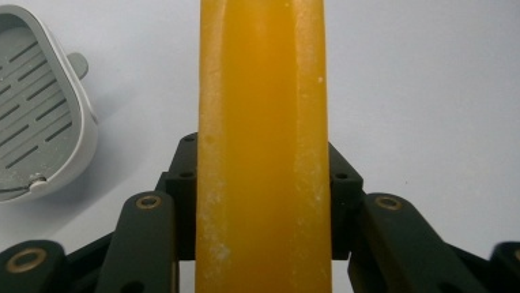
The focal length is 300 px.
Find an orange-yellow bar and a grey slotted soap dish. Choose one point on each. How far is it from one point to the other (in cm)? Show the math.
Orange-yellow bar: pixel (263, 233), depth ≈ 7.1 cm
Grey slotted soap dish: pixel (21, 123), depth ≈ 18.9 cm
Difference in the image plane ≈ 15.0 cm
Depth difference = 18.9 − 7.1 = 11.8 cm
Straight-line distance = √(difference in the image plane² + depth difference²) = √(15.0² + 11.8²) = 19.1 cm
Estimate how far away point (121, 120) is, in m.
0.228
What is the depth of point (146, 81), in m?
0.238
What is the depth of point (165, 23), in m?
0.255
